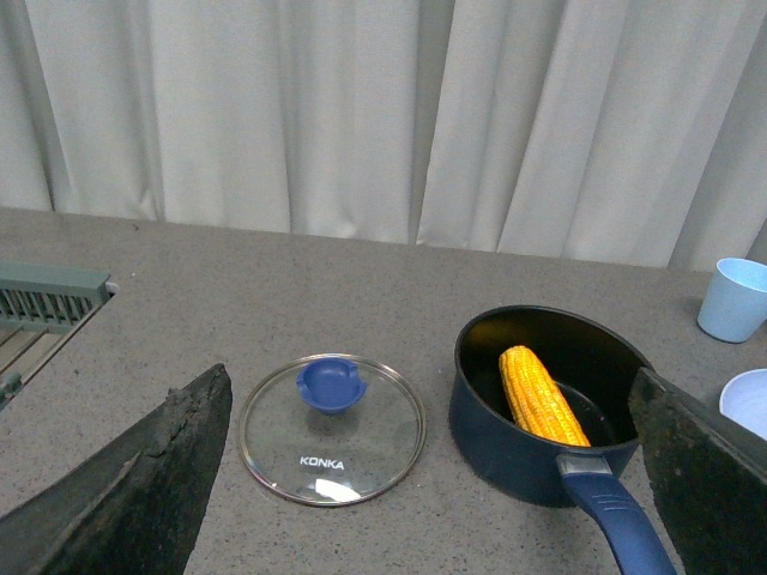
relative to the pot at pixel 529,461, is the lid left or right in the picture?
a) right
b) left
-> b
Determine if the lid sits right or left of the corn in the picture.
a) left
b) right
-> a
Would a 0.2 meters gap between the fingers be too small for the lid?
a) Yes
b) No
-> b
